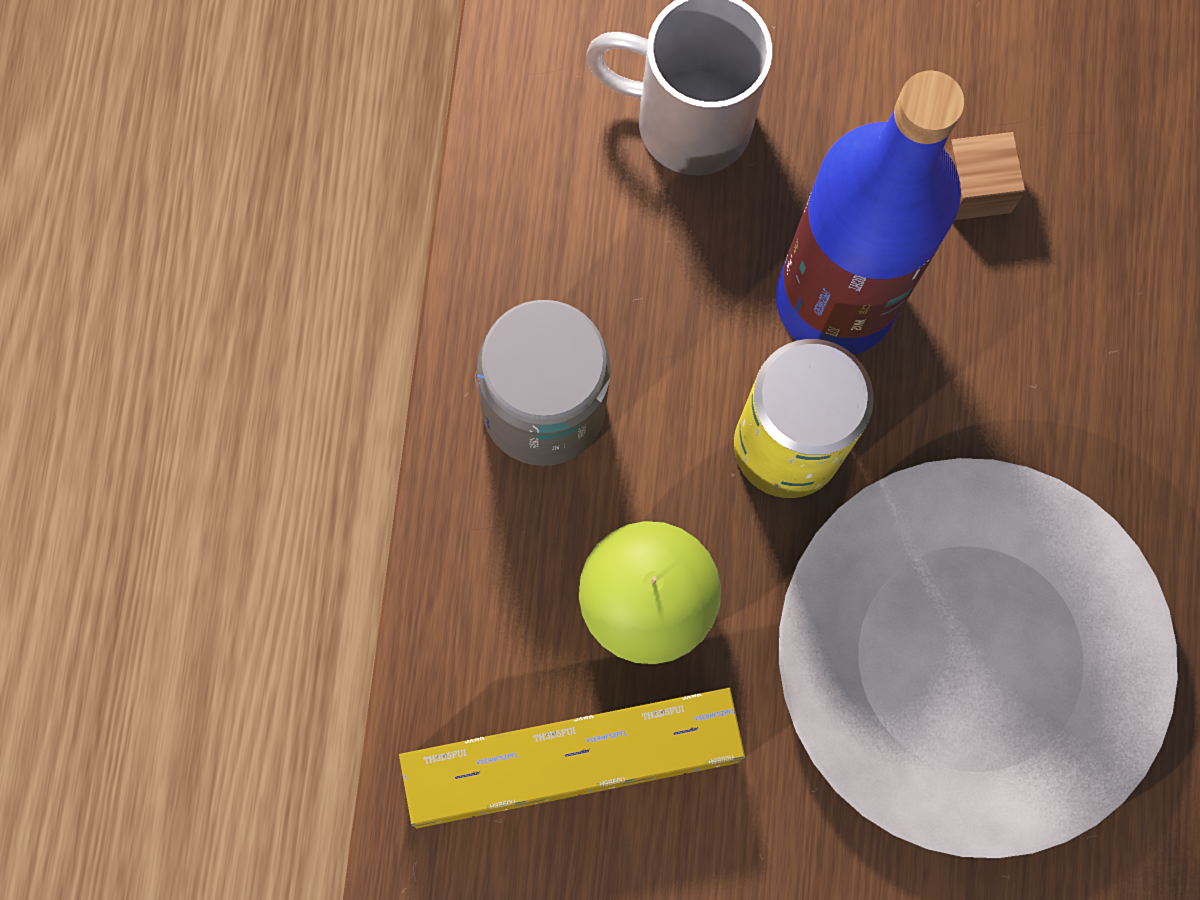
Tell me the distance from the viewpoint to the jar near 543,382.
42.2 inches

What is the depth value of the box near 571,758?
42.8 inches

Distance of the jar near 543,382 relative to the box near 571,758?
8.3 inches

Which is closest to the camera between the surface at 1085,425 and the bottle near 874,220?
the bottle near 874,220

Measured from the camera, is the surface at 2,730 farther than the surface at 350,855? Return a boolean.
true

i need the depth for the plate near 978,658
45.2 inches

